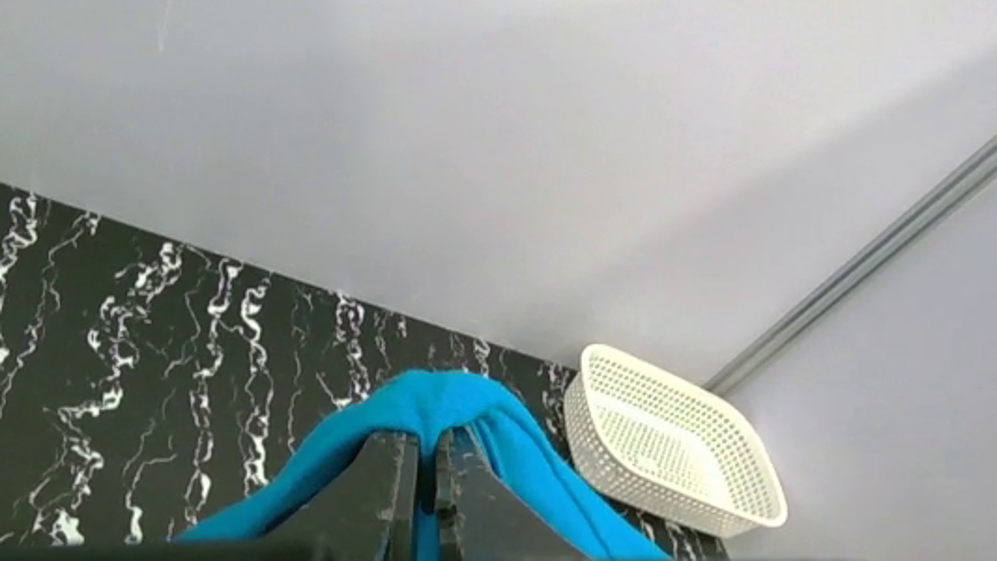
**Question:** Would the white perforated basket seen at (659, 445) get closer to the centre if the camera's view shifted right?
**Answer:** yes

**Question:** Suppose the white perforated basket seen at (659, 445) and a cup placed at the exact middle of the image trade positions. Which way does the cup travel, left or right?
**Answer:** right

